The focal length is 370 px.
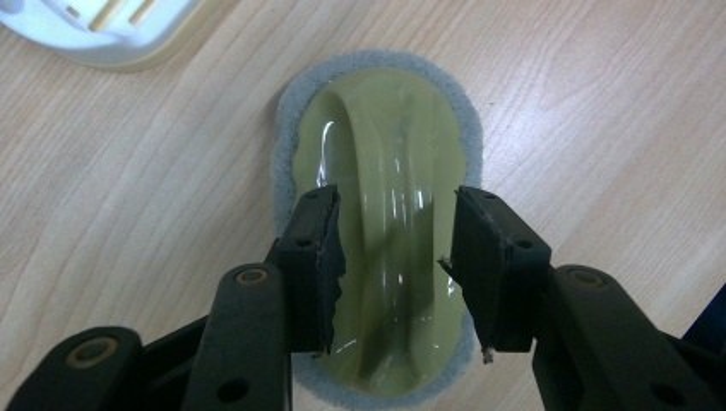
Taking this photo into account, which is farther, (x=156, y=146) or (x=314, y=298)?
(x=156, y=146)

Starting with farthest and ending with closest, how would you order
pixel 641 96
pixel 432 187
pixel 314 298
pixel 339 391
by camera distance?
pixel 641 96 → pixel 339 391 → pixel 432 187 → pixel 314 298

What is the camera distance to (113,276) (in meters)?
0.153

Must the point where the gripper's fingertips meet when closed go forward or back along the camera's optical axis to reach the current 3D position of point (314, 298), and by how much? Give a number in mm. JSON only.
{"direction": "back", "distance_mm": 37}

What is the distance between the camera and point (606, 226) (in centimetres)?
16.7

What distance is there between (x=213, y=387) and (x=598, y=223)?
0.173 metres

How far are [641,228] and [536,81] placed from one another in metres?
0.083

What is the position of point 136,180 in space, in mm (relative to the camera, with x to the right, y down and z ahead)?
(-93, -10, 151)

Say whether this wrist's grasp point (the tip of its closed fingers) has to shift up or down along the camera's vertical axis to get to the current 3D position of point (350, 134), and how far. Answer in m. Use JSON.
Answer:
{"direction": "up", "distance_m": 0.028}

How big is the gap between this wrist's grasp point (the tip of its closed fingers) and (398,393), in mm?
52

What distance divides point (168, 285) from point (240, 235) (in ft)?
0.120

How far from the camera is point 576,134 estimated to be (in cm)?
16.3

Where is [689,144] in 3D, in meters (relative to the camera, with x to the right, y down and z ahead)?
(0.148, -0.028, 0.167)

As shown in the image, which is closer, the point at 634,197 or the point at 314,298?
the point at 314,298

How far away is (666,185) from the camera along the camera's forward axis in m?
0.167

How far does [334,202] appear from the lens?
3.79 inches

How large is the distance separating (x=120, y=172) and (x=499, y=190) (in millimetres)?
159

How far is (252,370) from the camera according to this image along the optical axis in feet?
0.167

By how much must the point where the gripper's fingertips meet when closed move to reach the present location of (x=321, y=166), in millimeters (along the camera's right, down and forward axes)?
(-23, -19, 1)

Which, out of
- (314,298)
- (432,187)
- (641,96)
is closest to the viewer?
(314,298)

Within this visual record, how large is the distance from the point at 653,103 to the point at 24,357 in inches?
11.43

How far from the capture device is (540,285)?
0.074m

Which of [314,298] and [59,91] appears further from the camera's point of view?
[59,91]

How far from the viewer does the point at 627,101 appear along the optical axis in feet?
0.536

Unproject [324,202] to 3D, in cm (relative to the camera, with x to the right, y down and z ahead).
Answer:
(-1.0, -0.1, 9.5)

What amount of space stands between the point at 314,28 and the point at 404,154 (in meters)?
0.083

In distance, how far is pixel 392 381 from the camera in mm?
114
